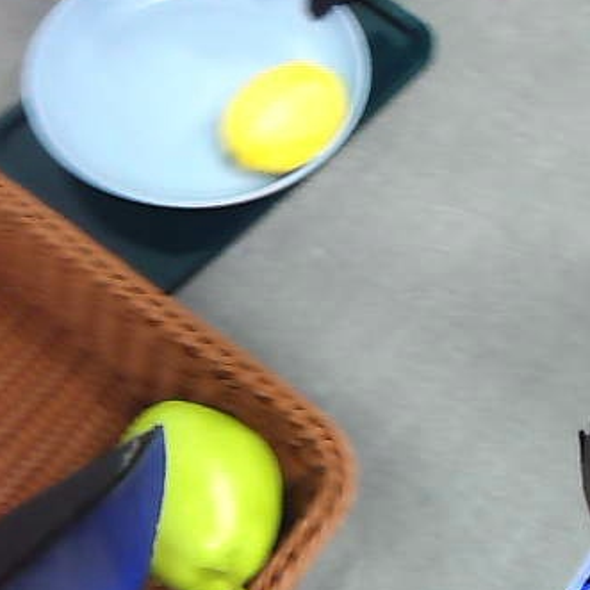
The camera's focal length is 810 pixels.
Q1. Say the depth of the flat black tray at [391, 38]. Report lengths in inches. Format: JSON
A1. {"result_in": 21.4}

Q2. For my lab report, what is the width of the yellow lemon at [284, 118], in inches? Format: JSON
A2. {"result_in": 3.2}

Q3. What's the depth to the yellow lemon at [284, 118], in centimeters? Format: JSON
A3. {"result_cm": 46.5}

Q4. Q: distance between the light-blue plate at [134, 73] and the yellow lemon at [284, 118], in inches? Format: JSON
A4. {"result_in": 4.9}

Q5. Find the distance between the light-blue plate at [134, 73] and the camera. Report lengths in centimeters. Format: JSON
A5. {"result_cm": 52.3}

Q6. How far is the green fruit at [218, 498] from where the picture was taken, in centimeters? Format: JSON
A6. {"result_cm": 32.4}

